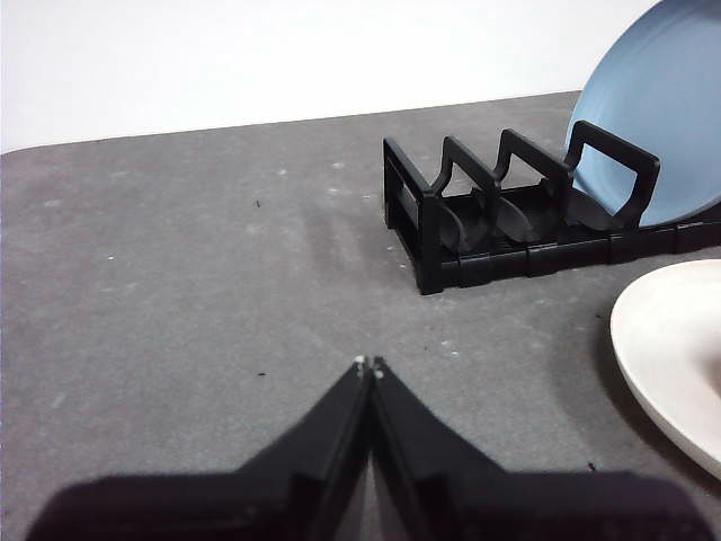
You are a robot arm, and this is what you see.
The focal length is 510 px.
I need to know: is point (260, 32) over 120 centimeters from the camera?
No
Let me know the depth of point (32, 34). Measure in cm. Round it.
Roughly 63 centimeters
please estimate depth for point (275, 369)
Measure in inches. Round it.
Roughly 12 inches
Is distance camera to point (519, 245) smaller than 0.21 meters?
No
